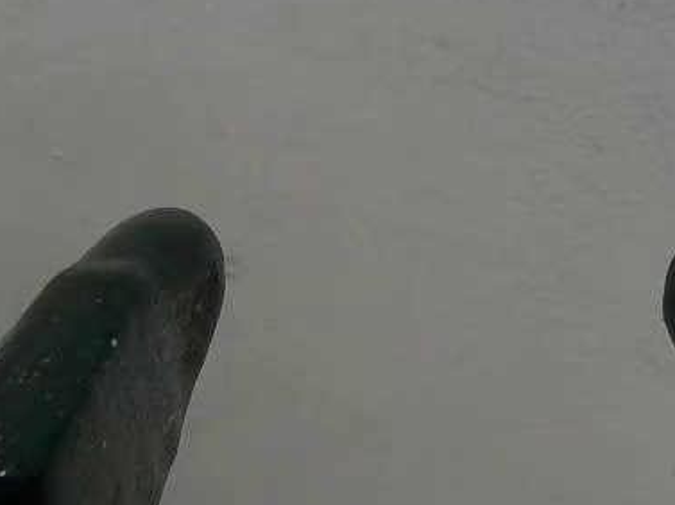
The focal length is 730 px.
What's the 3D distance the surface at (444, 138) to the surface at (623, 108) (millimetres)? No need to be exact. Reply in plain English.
The surface at (623, 108) lies at a distance from the surface at (444, 138) of about 66 mm.
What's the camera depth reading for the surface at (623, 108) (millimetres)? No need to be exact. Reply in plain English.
The range from the camera to the surface at (623, 108) is 242 mm.
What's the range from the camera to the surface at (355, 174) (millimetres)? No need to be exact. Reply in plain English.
The camera is separated from the surface at (355, 174) by 288 mm.
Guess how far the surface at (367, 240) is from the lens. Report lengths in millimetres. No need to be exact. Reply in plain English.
Measured from the camera, the surface at (367, 240) is 302 mm away.
